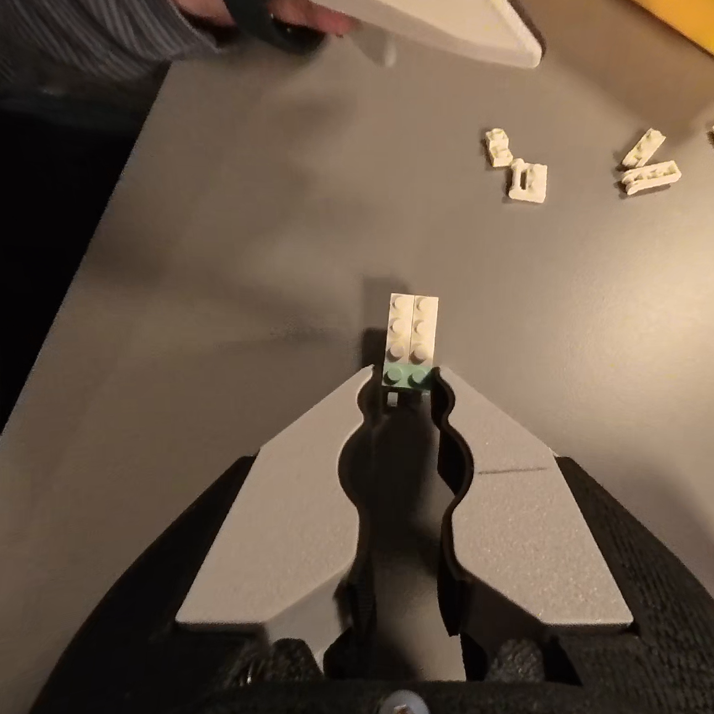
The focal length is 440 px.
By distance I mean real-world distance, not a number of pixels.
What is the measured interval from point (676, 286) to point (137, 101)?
12.73 inches

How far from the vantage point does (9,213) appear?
0.954 feet

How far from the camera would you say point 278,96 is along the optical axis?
0.703ft

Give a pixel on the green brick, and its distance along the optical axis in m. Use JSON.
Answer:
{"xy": [406, 376], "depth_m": 0.145}

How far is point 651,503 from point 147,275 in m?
0.20

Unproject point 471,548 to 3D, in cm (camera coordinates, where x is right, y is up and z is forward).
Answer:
(2.0, -3.3, 7.0)

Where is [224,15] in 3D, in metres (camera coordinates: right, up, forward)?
(-0.052, 0.139, 0.214)

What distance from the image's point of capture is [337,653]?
0.12 meters

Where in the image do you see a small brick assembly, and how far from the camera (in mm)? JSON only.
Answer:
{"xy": [411, 334], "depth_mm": 149}

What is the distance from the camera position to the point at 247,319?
17.1cm

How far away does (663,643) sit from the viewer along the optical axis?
0.170 feet

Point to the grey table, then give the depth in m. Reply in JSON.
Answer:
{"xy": [624, 368], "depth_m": 0.151}

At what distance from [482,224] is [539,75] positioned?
0.09 meters

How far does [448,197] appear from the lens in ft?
0.61

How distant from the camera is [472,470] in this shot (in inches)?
3.44

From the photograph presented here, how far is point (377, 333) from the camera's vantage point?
16.5 cm

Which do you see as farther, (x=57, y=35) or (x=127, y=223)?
(x=57, y=35)

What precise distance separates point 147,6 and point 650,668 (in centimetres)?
27.7
